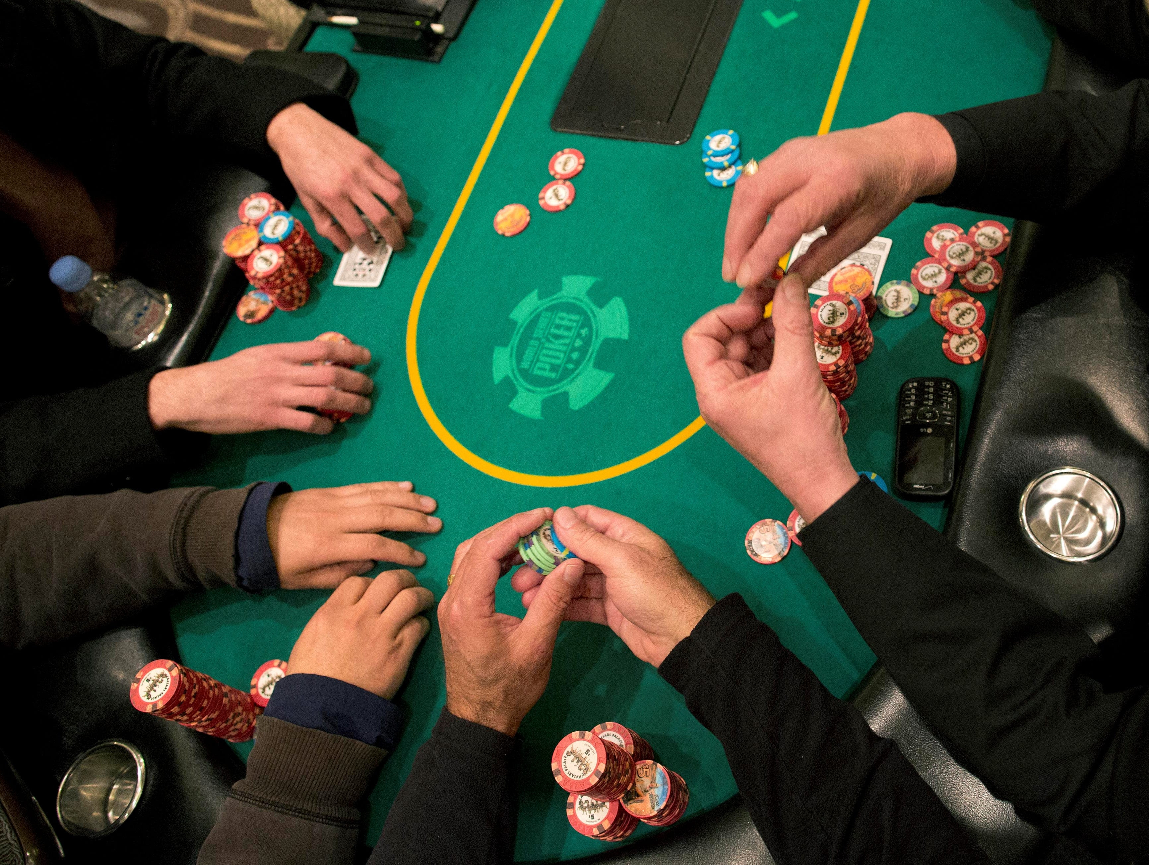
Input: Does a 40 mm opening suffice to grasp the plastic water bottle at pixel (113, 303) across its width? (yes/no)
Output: no
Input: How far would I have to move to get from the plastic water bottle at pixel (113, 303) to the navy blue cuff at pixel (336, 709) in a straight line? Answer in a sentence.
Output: The straight-line distance between the plastic water bottle at pixel (113, 303) and the navy blue cuff at pixel (336, 709) is 499 mm.
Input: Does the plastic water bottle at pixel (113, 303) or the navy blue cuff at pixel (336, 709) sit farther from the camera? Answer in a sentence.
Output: Between the plastic water bottle at pixel (113, 303) and the navy blue cuff at pixel (336, 709), the more distant from the lens is the plastic water bottle.
